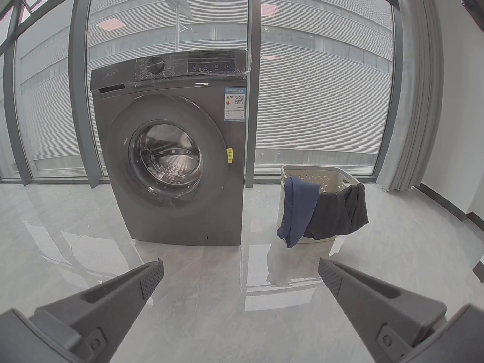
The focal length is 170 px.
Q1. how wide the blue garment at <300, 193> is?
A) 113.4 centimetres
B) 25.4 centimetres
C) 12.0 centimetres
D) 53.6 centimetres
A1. C

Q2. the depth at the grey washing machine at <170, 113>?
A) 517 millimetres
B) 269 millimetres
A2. A

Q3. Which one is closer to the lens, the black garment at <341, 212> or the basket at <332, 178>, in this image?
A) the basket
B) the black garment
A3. B

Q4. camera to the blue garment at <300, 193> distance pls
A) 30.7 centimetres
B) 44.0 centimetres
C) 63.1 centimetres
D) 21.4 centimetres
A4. C

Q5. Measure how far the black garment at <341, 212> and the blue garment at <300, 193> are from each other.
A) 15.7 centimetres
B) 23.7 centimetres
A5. B

